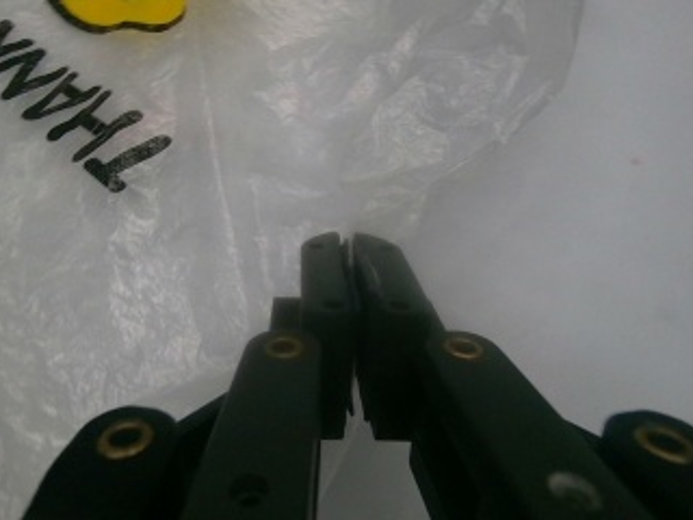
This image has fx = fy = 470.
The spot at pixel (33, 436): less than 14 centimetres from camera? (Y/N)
Y
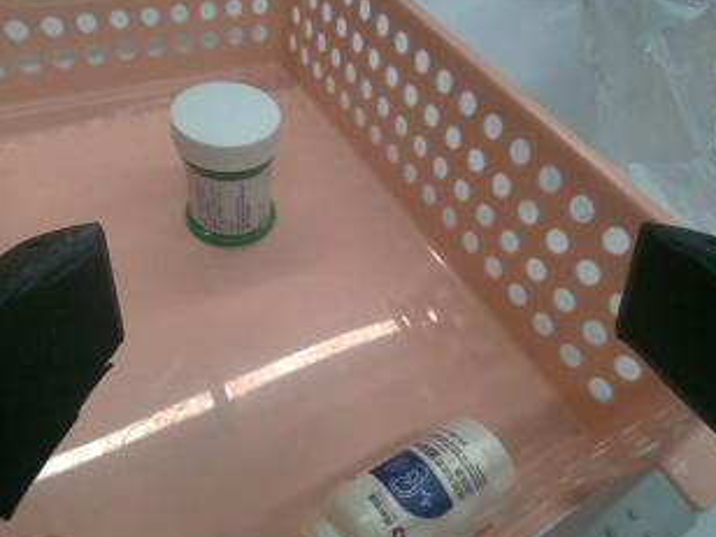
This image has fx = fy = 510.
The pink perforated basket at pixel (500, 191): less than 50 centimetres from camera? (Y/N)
Y
